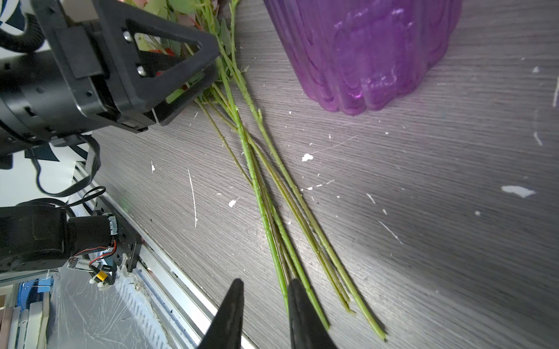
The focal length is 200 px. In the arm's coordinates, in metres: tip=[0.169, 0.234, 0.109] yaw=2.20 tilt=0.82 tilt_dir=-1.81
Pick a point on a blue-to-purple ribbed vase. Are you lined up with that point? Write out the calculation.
Blue-to-purple ribbed vase: pixel (364, 49)
Where the gripper would land, going straight down: (327, 248)
Error right in the image ≈ 0.047 m
Error up in the image ≈ 0.113 m
Image right, in the arm's axes = (cos(yaw), sin(yaw)) = (cos(2.20), sin(2.20)) = (-0.589, 0.808)
Image up, in the arm's axes = (-sin(yaw), cos(yaw)) = (-0.808, -0.589)
Move = error right × image right + error up × image up = 0.047 × (-0.589, 0.808) + 0.113 × (-0.808, -0.589) = (-0.119, -0.029) m
New position = tip + move = (0.169, 0.234) + (-0.119, -0.029) = (0.050, 0.205) m
Distance to move = √((-0.119)² + (-0.029)²) = 0.122 m
Lined up (within 0.02 m)? 0.122 ≥ 0.02, so no
